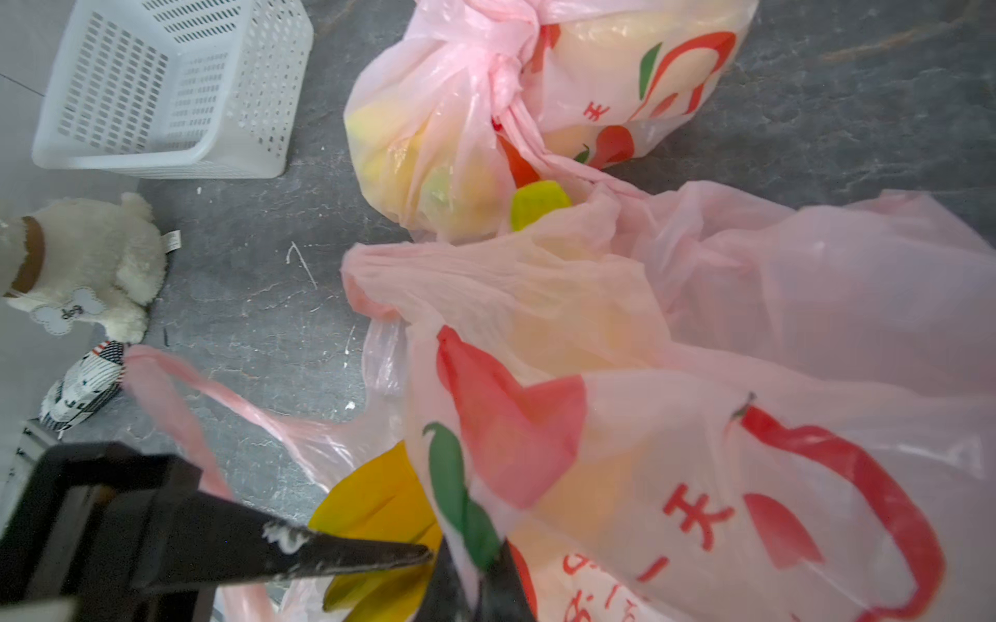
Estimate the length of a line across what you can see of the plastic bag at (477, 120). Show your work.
Real size ≈ 23.9 cm
Edge pixels: (345, 120), (687, 120)
Apparent size = 687 − 345 = 342 px
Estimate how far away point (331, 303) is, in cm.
37.3
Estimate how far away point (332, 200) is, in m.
0.393
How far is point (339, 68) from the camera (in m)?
0.417
